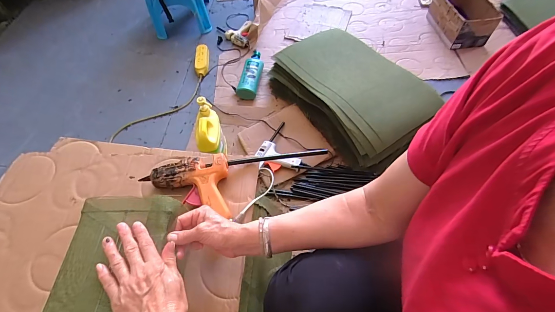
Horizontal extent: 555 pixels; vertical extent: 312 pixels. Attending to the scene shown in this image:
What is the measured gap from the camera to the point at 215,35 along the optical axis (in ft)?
4.58

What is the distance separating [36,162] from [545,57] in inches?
34.23

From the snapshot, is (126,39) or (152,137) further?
(126,39)

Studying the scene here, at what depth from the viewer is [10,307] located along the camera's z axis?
1.597 ft

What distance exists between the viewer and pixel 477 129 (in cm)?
25.0

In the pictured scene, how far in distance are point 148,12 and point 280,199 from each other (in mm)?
1276

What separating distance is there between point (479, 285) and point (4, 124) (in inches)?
66.22

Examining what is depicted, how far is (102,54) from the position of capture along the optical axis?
1.43m

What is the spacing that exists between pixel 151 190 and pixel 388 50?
118.2cm

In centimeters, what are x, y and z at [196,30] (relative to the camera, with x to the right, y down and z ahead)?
(-41.2, -64.1, 141.6)

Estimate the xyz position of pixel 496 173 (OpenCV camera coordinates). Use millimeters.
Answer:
(177, 14, 224)

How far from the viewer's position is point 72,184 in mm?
601

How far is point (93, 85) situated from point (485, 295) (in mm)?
1564

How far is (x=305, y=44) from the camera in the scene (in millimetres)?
1113

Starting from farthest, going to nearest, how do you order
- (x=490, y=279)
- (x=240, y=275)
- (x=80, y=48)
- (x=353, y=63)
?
(x=80, y=48)
(x=353, y=63)
(x=240, y=275)
(x=490, y=279)

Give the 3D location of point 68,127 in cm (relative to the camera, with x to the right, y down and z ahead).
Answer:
(-89.9, -12.5, 119.1)

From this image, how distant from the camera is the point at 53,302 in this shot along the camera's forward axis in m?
0.36

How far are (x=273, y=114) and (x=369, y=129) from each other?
375 mm

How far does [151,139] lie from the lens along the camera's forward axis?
108.0cm

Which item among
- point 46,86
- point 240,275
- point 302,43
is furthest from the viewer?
point 46,86

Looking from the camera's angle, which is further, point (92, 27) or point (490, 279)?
point (92, 27)

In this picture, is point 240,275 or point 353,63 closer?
point 240,275

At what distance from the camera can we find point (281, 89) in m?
1.12
